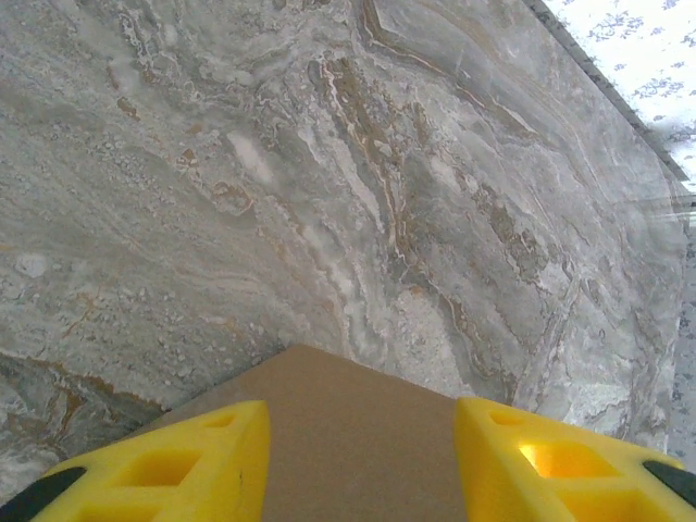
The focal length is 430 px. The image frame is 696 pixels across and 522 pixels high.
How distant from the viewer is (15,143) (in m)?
0.177

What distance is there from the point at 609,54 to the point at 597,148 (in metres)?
0.100

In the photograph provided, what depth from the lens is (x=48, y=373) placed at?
0.599 feet

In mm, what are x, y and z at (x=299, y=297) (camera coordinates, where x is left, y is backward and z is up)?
(32, -254, -21)

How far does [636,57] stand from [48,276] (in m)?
0.566

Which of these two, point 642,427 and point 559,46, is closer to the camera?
point 559,46

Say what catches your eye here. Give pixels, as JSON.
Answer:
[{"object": "cardboard", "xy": [359, 435]}]

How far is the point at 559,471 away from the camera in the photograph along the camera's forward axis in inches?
2.78

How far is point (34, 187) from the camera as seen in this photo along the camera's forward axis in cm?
18.0

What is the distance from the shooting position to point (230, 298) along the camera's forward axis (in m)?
0.230

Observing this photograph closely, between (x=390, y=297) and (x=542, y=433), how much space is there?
0.739 feet

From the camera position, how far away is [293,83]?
0.829ft

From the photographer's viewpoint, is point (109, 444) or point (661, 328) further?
point (661, 328)

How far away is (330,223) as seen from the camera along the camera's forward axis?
267 millimetres

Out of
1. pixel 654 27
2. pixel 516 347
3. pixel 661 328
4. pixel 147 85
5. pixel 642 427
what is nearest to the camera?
pixel 147 85

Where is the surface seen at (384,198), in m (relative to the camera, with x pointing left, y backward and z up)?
(-0.021, -0.293, 0.043)

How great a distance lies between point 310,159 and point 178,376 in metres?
0.143

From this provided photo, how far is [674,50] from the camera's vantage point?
438 mm
